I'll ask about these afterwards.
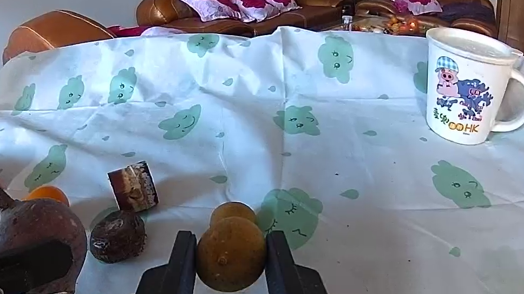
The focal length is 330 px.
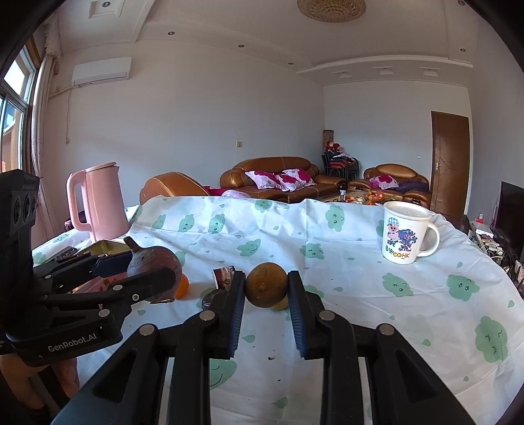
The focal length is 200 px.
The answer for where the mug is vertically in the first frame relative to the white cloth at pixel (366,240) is up.
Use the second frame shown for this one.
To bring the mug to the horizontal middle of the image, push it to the left.
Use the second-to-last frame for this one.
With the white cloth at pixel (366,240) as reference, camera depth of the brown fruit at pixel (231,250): closer.
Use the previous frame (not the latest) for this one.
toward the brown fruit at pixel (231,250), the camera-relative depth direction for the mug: closer
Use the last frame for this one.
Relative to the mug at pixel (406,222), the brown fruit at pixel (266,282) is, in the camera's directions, 23.2 cm left, 3.7 cm down and 16.4 cm back.
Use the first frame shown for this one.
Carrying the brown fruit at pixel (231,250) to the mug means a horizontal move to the right in the frame.
